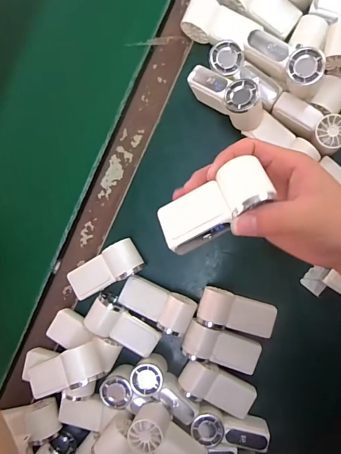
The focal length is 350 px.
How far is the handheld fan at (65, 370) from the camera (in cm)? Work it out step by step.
Edge pixels: (30, 384), (100, 358)
True size ≈ 8.9 cm
Size in the image = √((100 − 30)² + (384 − 358)²) = 75 px
Distance = focal length × true size ÷ size in the image = 350 × 8.9 ÷ 75 = 41.5 cm
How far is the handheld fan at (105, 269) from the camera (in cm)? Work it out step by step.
Edge pixels: (70, 286), (138, 250)
True size ≈ 9.8 cm
Size in the image = √((138 − 70)² + (286 − 250)²) = 77 px
Distance = focal length × true size ÷ size in the image = 350 × 9.8 ÷ 77 = 44.5 cm
